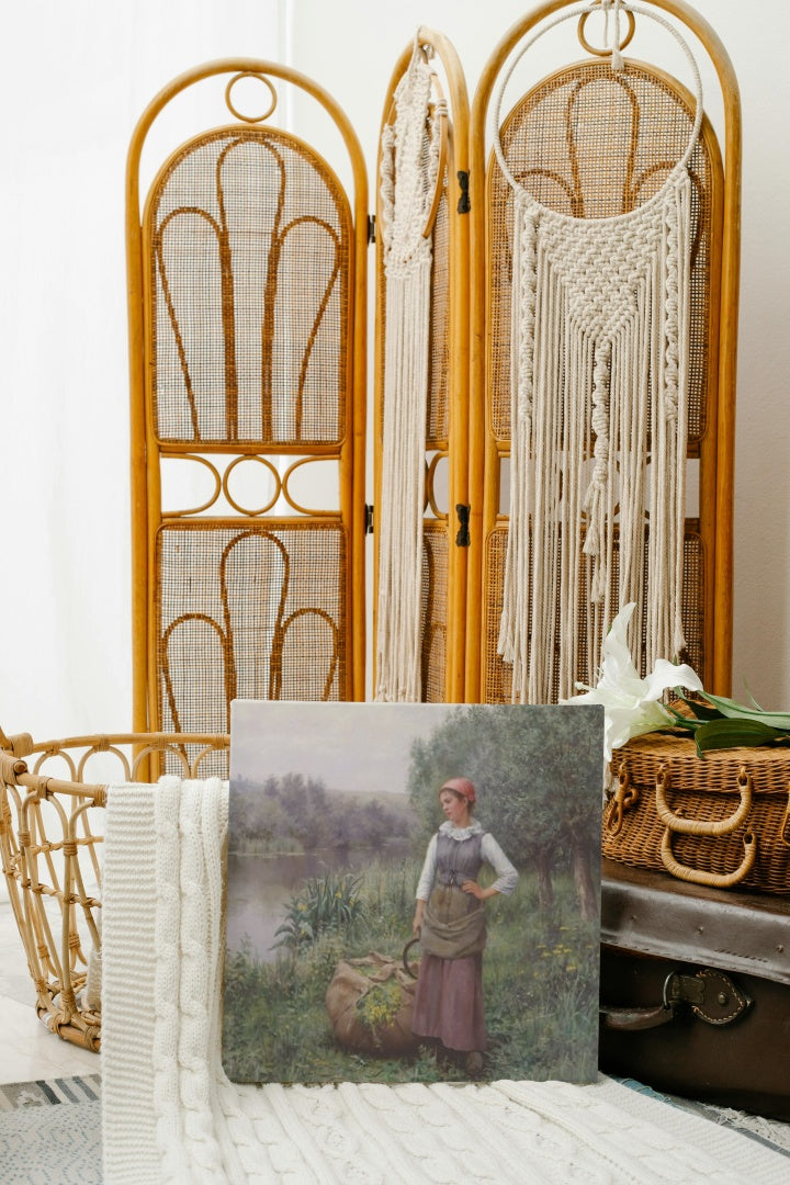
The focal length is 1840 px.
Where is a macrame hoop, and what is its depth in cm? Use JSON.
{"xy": [404, 368], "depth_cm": 323.3}
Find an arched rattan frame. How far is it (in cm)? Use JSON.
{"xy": [249, 447], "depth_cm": 333.7}
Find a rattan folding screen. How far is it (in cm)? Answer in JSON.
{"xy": [245, 410], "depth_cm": 333.7}
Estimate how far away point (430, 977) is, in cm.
227.0
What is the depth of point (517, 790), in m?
2.300
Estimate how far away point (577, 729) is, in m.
2.320
